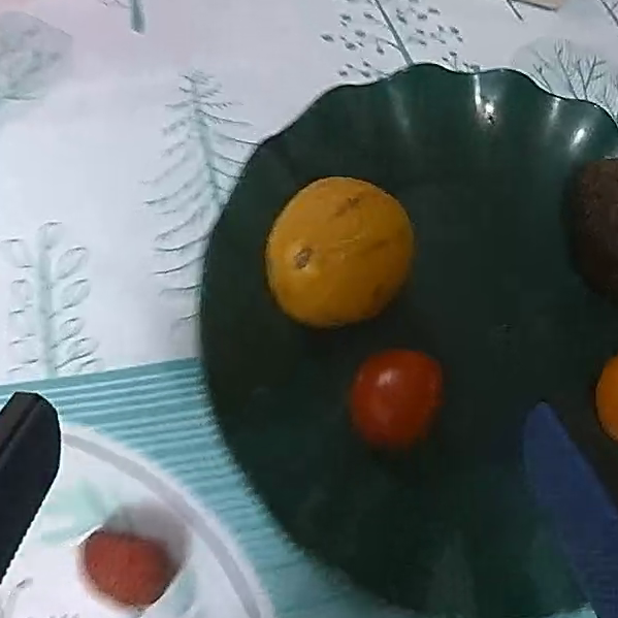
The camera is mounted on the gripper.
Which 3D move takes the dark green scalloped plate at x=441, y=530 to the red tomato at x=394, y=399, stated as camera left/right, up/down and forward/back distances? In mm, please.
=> 19 mm left, 50 mm up and 3 mm forward
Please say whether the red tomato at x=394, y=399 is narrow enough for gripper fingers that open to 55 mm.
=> Yep
